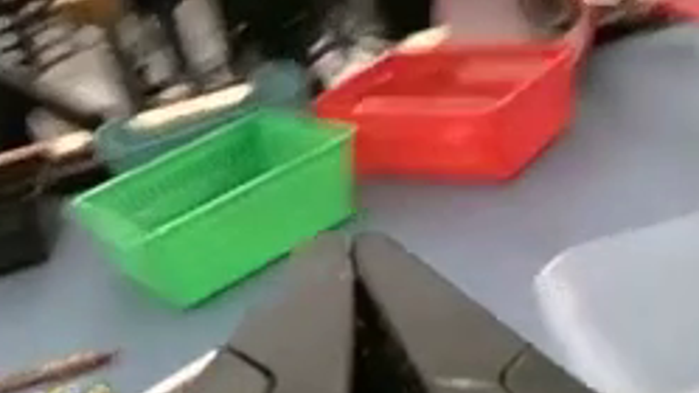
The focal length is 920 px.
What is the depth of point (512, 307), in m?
0.422
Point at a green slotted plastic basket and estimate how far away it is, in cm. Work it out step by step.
Location: (211, 211)
Opposite edges: (116, 261), (349, 145)
Apparent size = √((349 − 116)² + (261 − 145)²) = 260 px
Actual size ≈ 15.7 cm
Depth = focal length × actual size / apparent size = 920 × 15.7 / 260 = 55.6 cm
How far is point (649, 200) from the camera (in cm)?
47.6
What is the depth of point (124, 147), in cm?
67.4
